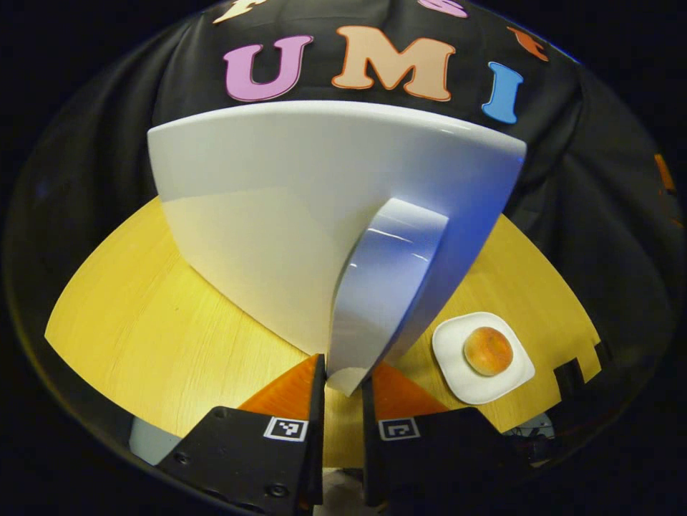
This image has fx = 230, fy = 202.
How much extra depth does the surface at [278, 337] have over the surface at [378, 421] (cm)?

The difference in camera distance, the surface at [278, 337] minus the surface at [378, 421], is 16.4cm.

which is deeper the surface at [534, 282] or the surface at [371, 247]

In this photo, of the surface at [534, 282] and the surface at [371, 247], the more distant one is the surface at [534, 282].

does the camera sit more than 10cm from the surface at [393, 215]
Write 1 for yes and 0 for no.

0

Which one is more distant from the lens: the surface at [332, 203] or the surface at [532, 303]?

Measured from the camera, the farther of the surface at [332, 203] and the surface at [532, 303] is the surface at [532, 303].

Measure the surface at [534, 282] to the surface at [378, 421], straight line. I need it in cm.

Going straight from the surface at [534, 282] to the surface at [378, 421] covers 46.3cm.

